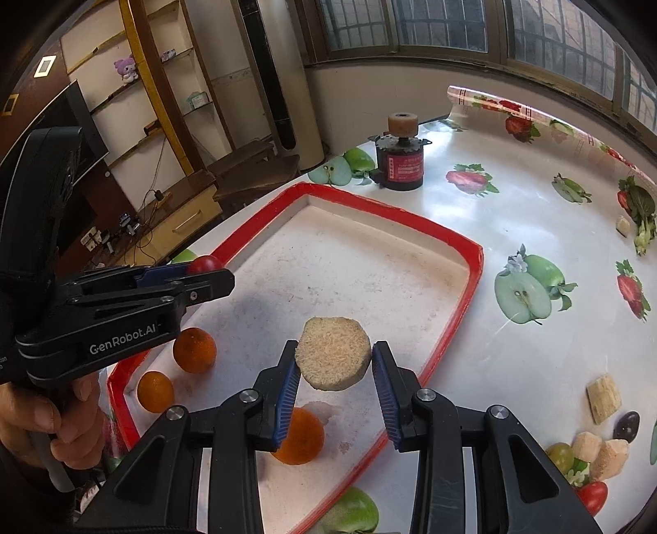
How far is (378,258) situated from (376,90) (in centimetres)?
158.2

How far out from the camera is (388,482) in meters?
0.116

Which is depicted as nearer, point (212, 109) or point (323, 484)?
point (323, 484)

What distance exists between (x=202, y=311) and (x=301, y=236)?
0.124m

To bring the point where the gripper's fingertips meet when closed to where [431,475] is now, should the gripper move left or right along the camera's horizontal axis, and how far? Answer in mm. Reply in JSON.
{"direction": "right", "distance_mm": 22}

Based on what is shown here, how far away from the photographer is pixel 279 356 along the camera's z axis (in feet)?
0.588

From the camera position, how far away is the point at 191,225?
147.7 centimetres

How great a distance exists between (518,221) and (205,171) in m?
1.949

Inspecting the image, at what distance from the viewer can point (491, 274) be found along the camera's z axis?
0.629 feet

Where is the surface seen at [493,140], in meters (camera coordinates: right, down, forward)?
(0.296, -0.267, 0.349)

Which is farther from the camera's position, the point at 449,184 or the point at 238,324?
the point at 449,184

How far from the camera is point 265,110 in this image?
4.955 ft

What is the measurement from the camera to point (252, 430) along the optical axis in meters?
0.065

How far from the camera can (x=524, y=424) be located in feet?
0.378

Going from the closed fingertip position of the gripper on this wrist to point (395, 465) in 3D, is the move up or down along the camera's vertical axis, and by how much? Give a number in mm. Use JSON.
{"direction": "down", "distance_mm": 76}

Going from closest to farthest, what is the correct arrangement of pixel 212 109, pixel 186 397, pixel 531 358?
pixel 531 358 → pixel 186 397 → pixel 212 109

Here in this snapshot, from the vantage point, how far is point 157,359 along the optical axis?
0.629 ft

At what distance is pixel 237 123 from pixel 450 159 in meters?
1.914

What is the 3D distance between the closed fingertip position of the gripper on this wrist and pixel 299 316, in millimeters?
75

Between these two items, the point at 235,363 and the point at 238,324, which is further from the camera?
the point at 238,324

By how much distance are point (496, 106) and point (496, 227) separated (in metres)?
0.268

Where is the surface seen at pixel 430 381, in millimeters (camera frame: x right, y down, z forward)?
(64, 66, 152)

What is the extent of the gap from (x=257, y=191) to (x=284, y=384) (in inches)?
39.97

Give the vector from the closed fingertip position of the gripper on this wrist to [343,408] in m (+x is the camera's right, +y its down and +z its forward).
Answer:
(0.004, 0.045, 0.021)

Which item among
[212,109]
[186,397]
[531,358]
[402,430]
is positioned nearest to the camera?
[402,430]

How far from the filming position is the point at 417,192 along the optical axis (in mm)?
279

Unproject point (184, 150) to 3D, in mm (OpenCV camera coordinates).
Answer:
(-1109, -975, 1442)
